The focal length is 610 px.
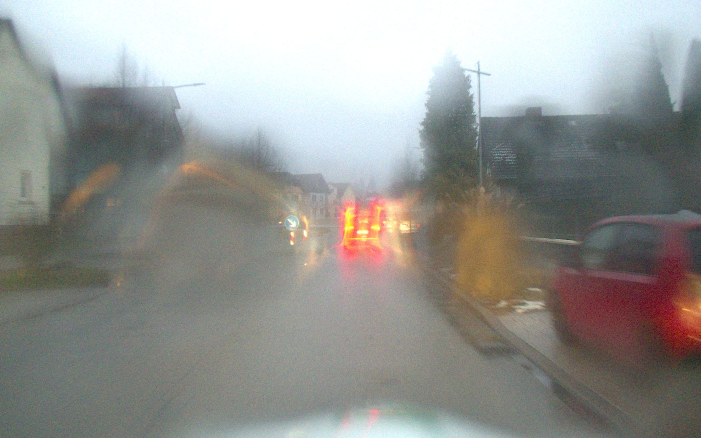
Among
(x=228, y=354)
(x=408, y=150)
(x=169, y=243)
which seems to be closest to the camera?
(x=228, y=354)

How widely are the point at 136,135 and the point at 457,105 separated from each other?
19819 mm

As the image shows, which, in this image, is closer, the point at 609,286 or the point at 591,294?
the point at 609,286

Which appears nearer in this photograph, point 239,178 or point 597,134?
point 597,134

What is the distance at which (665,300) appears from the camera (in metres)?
4.92

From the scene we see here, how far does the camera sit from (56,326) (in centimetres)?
952

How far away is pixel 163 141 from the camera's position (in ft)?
88.9

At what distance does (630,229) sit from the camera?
18.6ft

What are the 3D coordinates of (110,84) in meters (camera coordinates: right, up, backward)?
(-9.78, 5.22, -25.07)

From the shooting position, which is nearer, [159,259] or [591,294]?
[591,294]

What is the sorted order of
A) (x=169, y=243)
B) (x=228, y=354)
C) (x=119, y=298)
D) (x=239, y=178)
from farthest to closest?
(x=239, y=178), (x=169, y=243), (x=119, y=298), (x=228, y=354)

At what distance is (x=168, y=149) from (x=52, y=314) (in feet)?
48.7

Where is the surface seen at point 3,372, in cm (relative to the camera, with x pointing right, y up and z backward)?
(-369, -156, -657)

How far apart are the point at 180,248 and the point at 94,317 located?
72.7ft

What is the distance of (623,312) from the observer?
562cm

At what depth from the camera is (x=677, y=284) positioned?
4.71 metres

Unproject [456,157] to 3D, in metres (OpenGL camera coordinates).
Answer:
(6.45, 3.57, -37.29)

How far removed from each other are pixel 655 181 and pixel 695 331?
9497 millimetres

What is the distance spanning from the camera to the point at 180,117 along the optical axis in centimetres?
2703

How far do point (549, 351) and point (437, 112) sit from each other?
3206 centimetres

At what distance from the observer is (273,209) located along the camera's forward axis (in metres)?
26.0

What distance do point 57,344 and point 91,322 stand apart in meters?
1.48

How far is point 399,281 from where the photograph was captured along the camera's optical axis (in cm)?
1498
